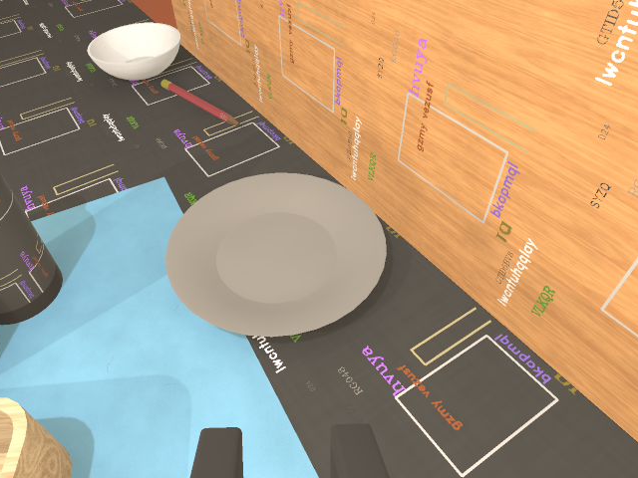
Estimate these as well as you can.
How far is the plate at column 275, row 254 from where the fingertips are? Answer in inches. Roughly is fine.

11in.

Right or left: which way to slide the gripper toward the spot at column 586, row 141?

Right.

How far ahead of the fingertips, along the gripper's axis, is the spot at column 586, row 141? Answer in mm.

298mm.

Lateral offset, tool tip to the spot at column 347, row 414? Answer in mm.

Right by 46mm.

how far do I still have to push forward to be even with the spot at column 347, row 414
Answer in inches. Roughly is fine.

7in.

